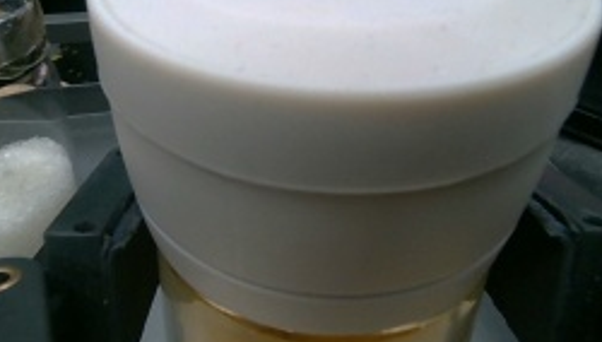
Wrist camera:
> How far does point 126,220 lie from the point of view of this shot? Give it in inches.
2.9 in.
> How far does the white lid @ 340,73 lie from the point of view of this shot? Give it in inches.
1.8 in.
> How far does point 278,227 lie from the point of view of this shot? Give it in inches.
2.1 in.
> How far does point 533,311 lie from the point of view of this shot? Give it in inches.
3.1 in.
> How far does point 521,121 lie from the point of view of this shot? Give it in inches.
2.0 in.
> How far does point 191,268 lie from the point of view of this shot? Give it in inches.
2.5 in.
